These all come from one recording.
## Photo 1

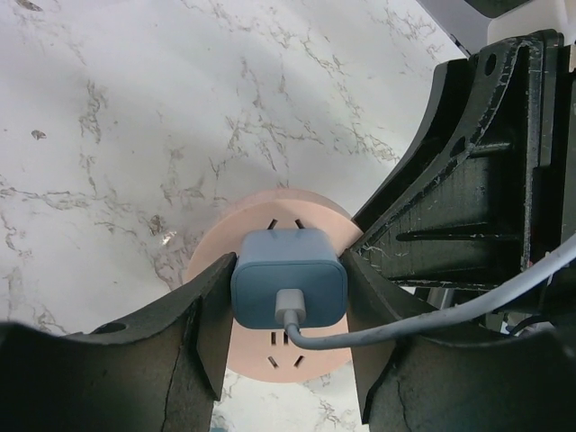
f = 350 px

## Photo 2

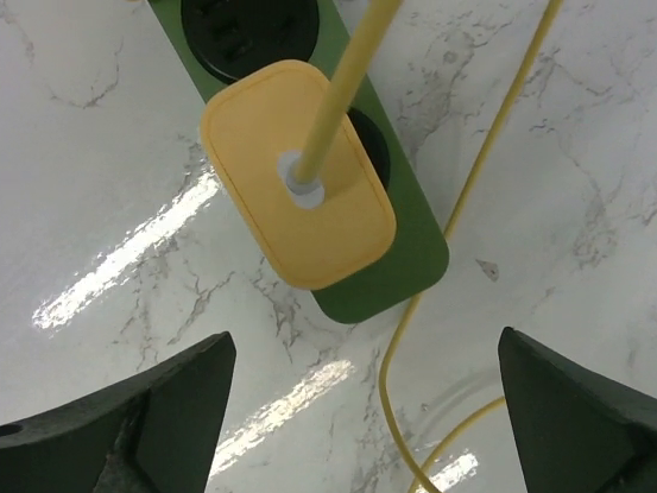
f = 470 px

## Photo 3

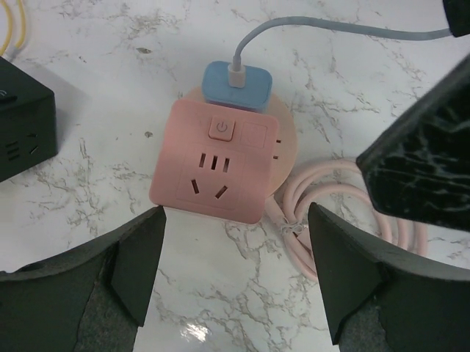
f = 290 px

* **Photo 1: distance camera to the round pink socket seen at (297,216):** 0.163 m
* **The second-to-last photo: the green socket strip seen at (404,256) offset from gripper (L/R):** Right by 0.013 m
